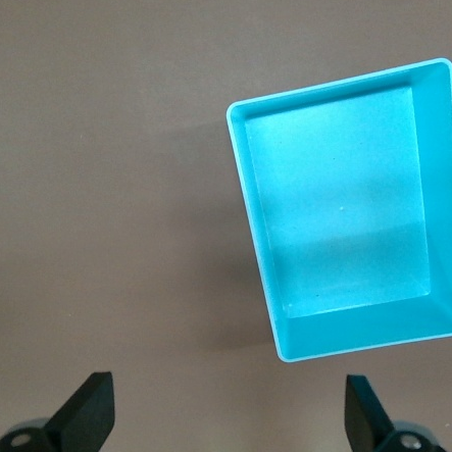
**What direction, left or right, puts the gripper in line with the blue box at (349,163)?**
Looks like right.

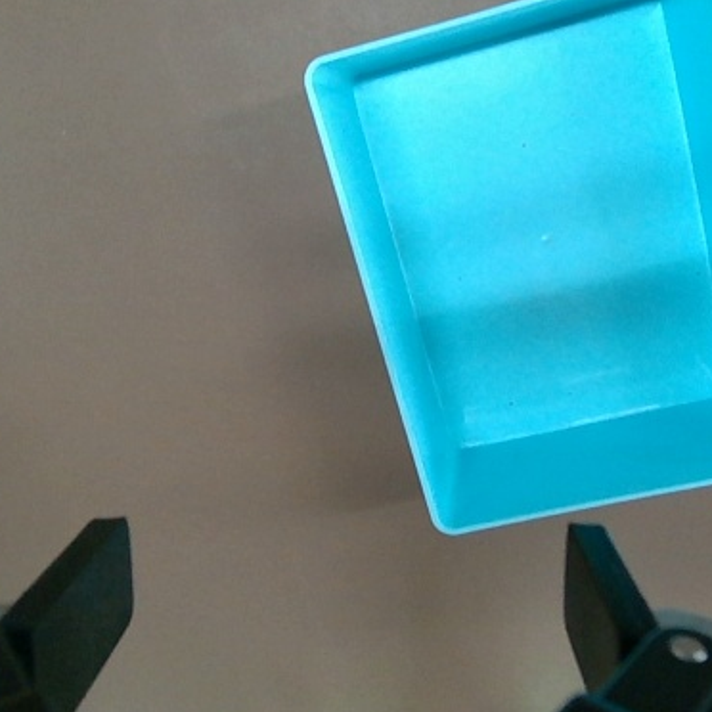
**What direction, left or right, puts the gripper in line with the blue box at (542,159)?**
Looks like right.

